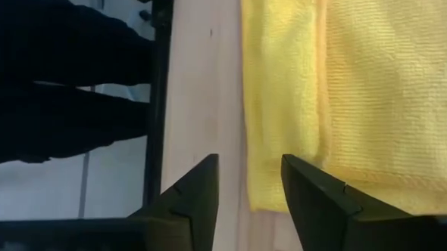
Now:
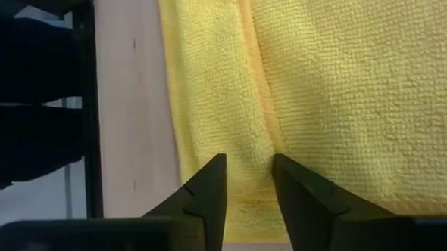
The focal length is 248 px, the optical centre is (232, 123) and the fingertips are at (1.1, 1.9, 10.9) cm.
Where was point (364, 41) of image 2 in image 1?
[439, 45]
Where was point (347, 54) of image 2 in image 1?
[422, 55]
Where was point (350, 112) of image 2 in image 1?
[422, 104]
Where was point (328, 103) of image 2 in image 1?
[401, 95]
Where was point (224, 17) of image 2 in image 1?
[301, 16]
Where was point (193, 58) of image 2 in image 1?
[269, 49]
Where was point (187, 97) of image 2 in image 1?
[261, 83]
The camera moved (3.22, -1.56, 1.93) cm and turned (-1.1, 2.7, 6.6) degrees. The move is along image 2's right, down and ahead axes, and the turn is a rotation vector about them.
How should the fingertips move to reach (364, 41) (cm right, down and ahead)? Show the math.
Same point in image 1: (439, 45)
Lens distortion: small
Without the rotation = (439, 45) rotated by (1.1, -2.7, -6.6) degrees = (411, 21)
Shift in x = 411 - 364 = 47 px
Pixels from centre = 411 - 232 = 179 px
Depth = (focal length * move right - pixels from centre * move ahead) / shift = (248 * 3.22 - 179 * 1.93) / 47 = (798.56 - 345.47) / 47 = 453.09 / 47 = 9.6 cm
Right of the camera = (x - centre x) * depth / focal length = (364 - 232) * 9.6 / 248 = 5.1 cm
Down from the camera = (y - centre y) * depth / focal length = (41 - 123) * 9.6 / 248 = -3.2 cm
Offset = (right, down, depth) - fingertips = (5.1, -3.2, 9.6) - (1.1, 1.9, 10.9) = (4.0, -5.1, -1.3) cm
If I closed now, would that point be between the fingertips? no
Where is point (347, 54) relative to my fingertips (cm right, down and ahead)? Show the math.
Same point in image 1: (422, 55)
Lens distortion: small
Without the rotation = (422, 55) rotated by (1.1, -2.7, -6.6) degrees = (396, 32)
Shift in x = 396 - 347 = 49 px
Pixels from centre = 396 - 232 = 164 px
Depth = (focal length * move right - pixels from centre * move ahead) / shift = (248 * 3.22 - 164 * 1.93) / 49 = (798.56 - 316.52) / 49 = 482.04 / 49 = 9.8 cm
Right of the camera = (x - centre x) * depth / focal length = (347 - 232) * 9.8 / 248 = 4.5 cm
Down from the camera = (y - centre y) * depth / focal length = (54 - 123) * 9.8 / 248 = -2.7 cm
Offset = (right, down, depth) - fingertips = (4.5, -2.7, 9.8) - (1.1, 1.9, 10.9) = (3.4, -4.6, -1.1) cm
If I closed now, would that point be between the fingertips? no
